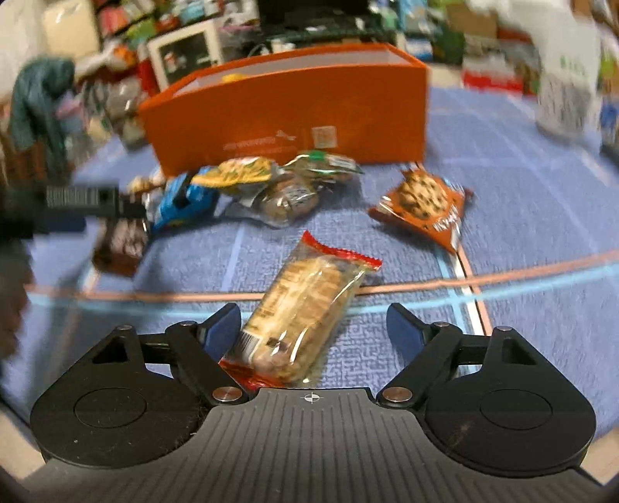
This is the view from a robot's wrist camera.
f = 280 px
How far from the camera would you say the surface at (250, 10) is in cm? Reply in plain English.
Measured from the camera, the surface at (250, 10) is 134.8 cm away.
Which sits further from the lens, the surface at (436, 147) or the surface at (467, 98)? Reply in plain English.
Checking the surface at (467, 98) against the surface at (436, 147), the farther from the camera turns out to be the surface at (467, 98).
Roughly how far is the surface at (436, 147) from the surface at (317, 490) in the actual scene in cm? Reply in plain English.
Going straight from the surface at (436, 147) to the surface at (317, 490) covers 33.6 cm.
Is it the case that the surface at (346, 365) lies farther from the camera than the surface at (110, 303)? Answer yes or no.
No
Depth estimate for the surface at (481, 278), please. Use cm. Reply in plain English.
By my estimate, the surface at (481, 278) is 17.2 cm from the camera.
